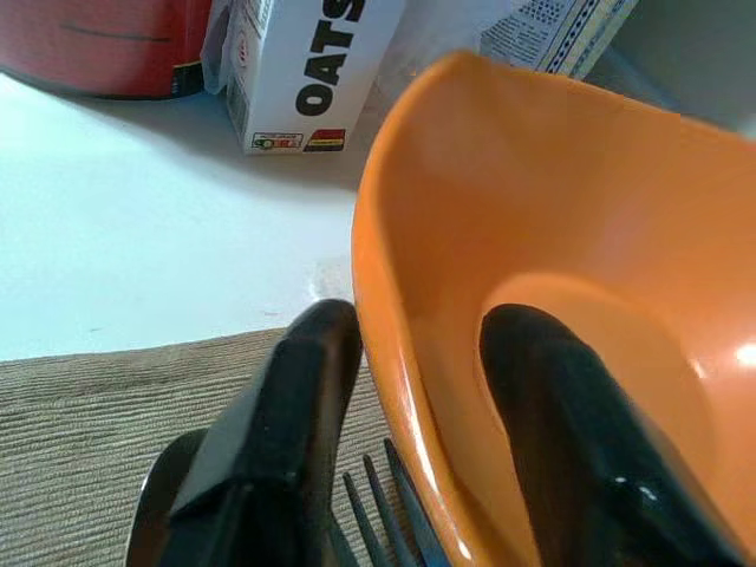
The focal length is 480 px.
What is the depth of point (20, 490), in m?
0.098
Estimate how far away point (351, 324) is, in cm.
9.5
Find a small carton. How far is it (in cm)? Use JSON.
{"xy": [305, 56], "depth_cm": 15.8}
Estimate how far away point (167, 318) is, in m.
0.133
